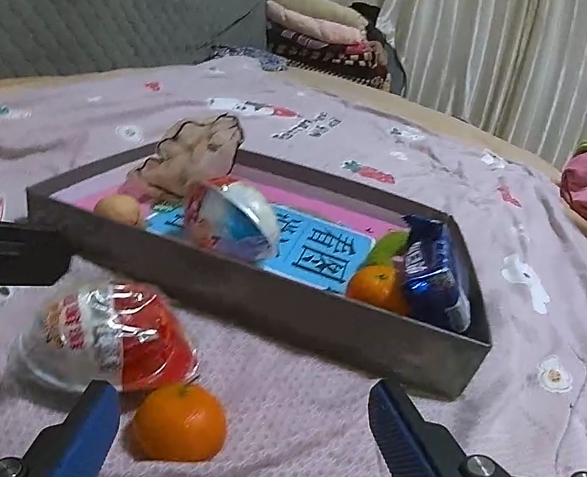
- What distance separates the loose tangerine at column 179, row 421 from the camera? Round it. Don't use digits.
- fourteen centimetres
- Depth to the spot at column 141, row 234, please. Round it. Don't use digits.
- twenty-one centimetres
- Let me know the depth of the spot at column 446, row 73. Round it. Don't use digits.
- two hundred fifty-three centimetres
